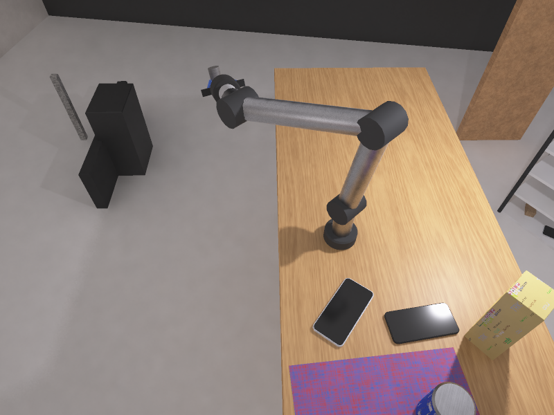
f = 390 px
**Question:** Give the range difference of the phone @ (343, 312) relative to the box @ (512, 315). In mm, please. A rough figure will do.
**Answer:** 168 mm

**Question:** Does pixel (189, 240) or pixel (64, 364) sit farther from the camera?
**Answer:** pixel (189, 240)

**Question:** Pick the nearer of pixel (275, 306) and pixel (496, 352).
**Answer:** pixel (496, 352)

**Question:** Tell me whether pixel (286, 247) is closer to the camera than pixel (426, 412). Write 1 for yes and 0 for no.
**Answer:** 0

